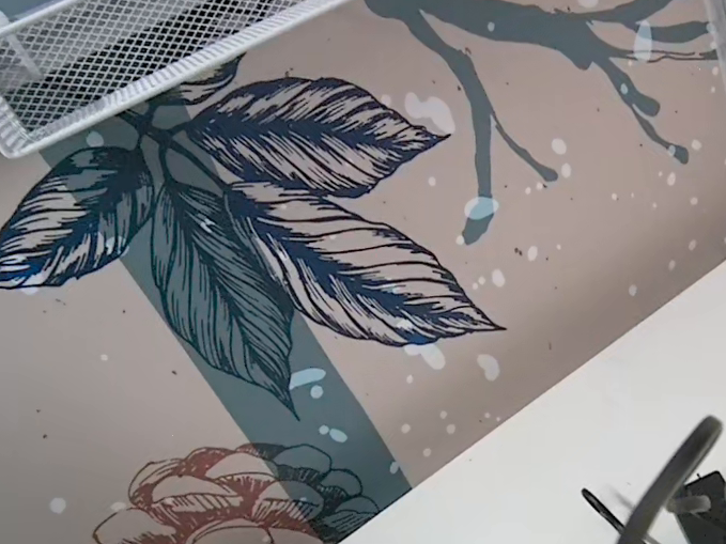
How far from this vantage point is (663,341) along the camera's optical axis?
1.840ft

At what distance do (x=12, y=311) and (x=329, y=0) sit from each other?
28.6 centimetres

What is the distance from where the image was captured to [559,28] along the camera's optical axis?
610 millimetres

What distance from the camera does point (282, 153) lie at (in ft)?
1.90

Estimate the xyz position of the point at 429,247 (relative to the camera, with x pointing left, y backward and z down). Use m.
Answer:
(-0.059, -0.616, -0.018)

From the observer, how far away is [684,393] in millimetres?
491

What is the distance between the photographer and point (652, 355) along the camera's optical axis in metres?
0.55

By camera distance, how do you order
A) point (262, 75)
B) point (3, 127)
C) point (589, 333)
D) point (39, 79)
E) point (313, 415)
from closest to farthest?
point (3, 127) < point (39, 79) < point (262, 75) < point (313, 415) < point (589, 333)

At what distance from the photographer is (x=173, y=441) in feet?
1.96

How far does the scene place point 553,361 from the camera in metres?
0.67

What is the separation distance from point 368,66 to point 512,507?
324 mm

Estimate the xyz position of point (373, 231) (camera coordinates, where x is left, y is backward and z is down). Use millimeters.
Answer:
(-14, -604, -28)

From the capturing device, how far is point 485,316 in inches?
25.21

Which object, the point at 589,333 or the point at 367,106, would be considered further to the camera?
the point at 589,333

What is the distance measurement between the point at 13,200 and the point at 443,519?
34.1 centimetres

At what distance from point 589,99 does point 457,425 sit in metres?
0.30

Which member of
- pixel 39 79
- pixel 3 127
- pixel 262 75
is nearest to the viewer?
pixel 3 127

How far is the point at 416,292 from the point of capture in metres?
0.62

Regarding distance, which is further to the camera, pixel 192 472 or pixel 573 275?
pixel 573 275

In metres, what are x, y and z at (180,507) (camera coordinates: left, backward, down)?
(0.136, -0.605, 0.176)

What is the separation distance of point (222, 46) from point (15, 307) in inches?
8.71

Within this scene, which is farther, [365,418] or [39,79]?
[365,418]

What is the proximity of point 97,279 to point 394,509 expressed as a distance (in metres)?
0.26
